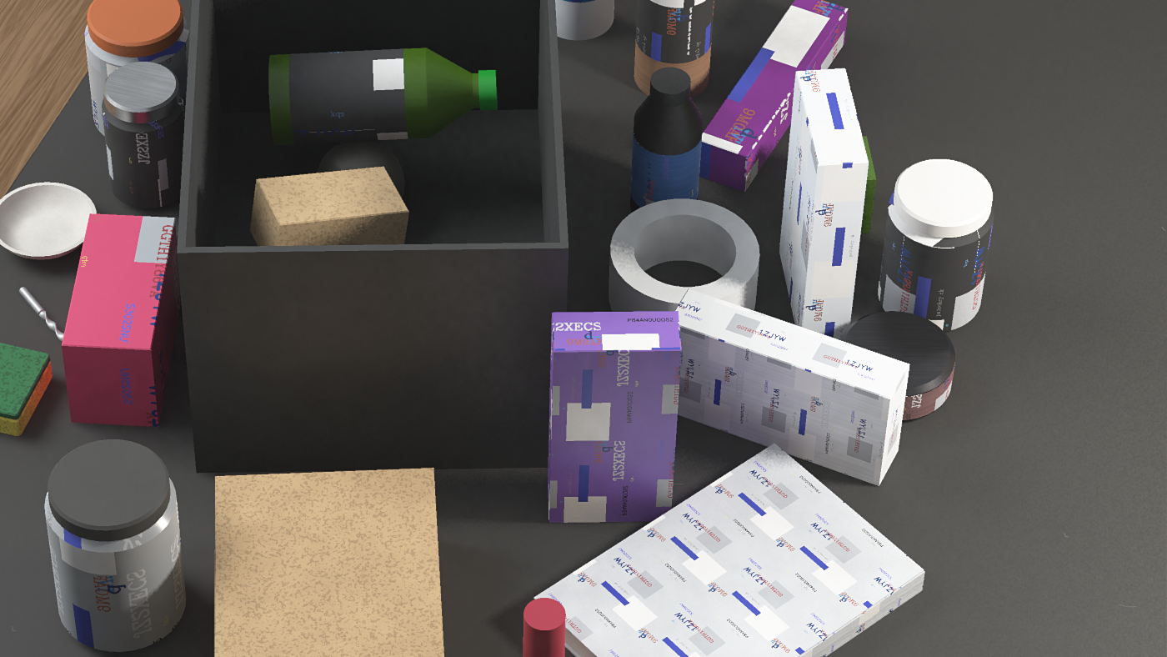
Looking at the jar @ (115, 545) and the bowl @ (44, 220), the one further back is the bowl.
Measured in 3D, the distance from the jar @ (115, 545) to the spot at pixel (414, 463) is 27 cm.
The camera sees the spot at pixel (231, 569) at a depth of 225 cm.
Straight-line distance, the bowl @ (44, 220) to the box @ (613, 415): 53 cm.
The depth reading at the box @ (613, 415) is 231 cm.
